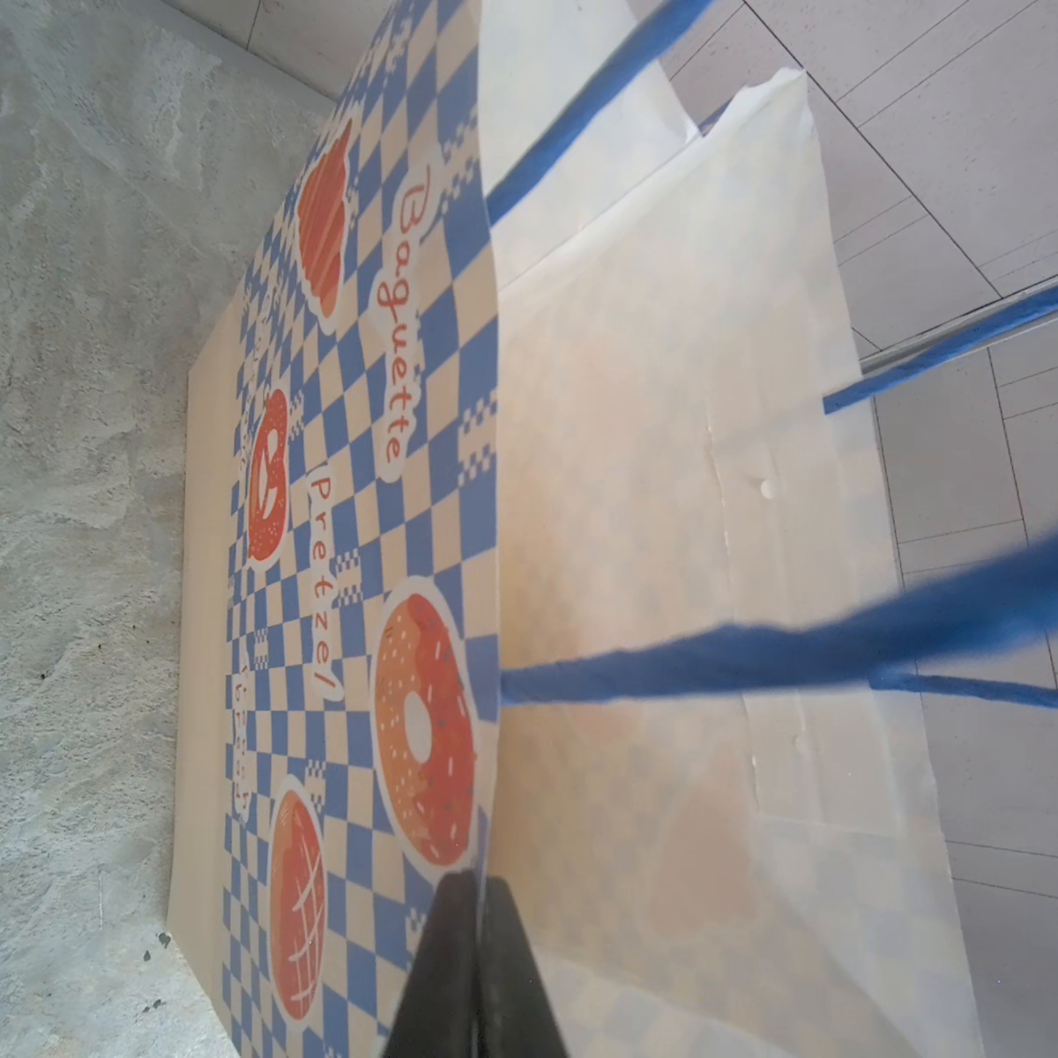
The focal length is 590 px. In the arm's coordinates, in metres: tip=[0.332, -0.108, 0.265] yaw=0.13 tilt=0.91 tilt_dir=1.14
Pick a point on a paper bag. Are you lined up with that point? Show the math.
Paper bag: pixel (377, 459)
Going straight down, the gripper lands at: (376, 853)
Offset right in the image ~ -0.009 m
Offset up in the image ~ 0.074 m
Image right, in the arm's axes = (cos(yaw), sin(yaw)) = (cos(0.13), sin(0.13)) = (0.992, 0.130)
Image up, in the arm's axes = (-sin(yaw), cos(yaw)) = (-0.130, 0.992)
Move = offset right * image right + offset up * image up = -0.009 * (0.992, 0.130) + 0.074 * (-0.130, 0.992) = (-0.019, 0.072) m
Goal = tip + move = (0.332, -0.108) + (-0.019, 0.072) = (0.313, -0.036) m
Length of the move = sqrt((-0.019)**2 + 0.072**2) = 0.074 m
Lined up (within 0.02 m)? 0.074 >= 0.02, so no
